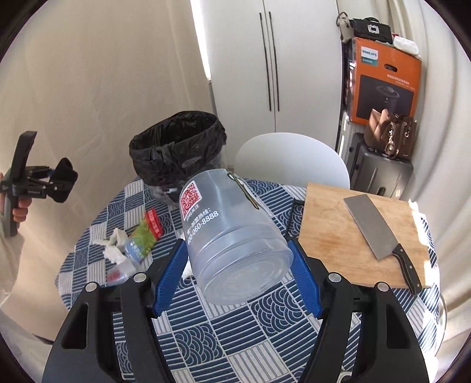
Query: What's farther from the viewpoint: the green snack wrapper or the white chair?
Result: The white chair.
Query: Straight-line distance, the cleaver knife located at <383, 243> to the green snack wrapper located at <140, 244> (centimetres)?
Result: Roughly 52.8 cm.
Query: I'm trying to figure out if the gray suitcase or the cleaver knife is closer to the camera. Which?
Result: The cleaver knife.
